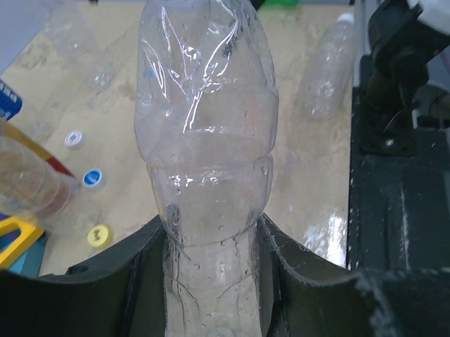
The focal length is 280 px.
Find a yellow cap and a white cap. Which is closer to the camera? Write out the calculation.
Yellow cap: pixel (100, 234), depth ≈ 35.9 cm
White cap: pixel (75, 140), depth ≈ 44.6 cm
Depths: 35.9 < 44.6
Closer to the camera: yellow cap
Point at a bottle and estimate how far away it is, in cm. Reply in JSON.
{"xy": [327, 73], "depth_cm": 39.0}
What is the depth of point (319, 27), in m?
0.533
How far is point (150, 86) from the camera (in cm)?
8.7
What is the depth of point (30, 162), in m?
0.266
